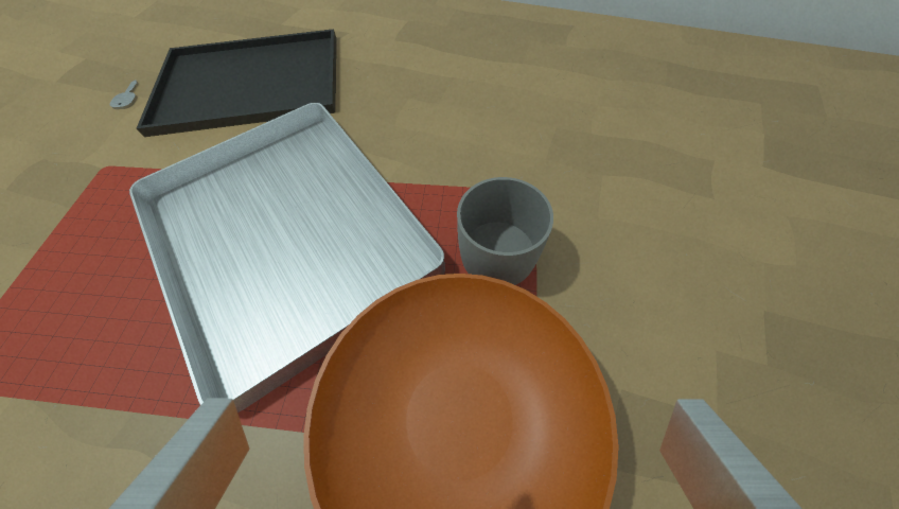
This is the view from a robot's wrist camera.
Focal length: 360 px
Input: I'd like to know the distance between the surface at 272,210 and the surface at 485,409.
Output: 264 mm.
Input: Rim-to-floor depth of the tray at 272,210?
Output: 23 mm.
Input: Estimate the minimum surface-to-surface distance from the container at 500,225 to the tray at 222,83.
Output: 226 mm.
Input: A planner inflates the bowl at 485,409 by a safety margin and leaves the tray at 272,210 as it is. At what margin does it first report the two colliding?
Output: 13 mm.
